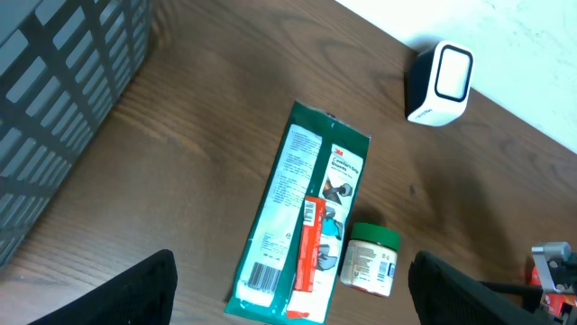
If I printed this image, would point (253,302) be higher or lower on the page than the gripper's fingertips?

lower

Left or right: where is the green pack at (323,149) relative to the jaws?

right

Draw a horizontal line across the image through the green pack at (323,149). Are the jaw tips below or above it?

below

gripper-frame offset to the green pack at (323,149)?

4.8 cm right / 10.2 cm down / 32.8 cm forward

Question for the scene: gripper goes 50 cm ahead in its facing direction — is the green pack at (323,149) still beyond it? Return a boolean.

false

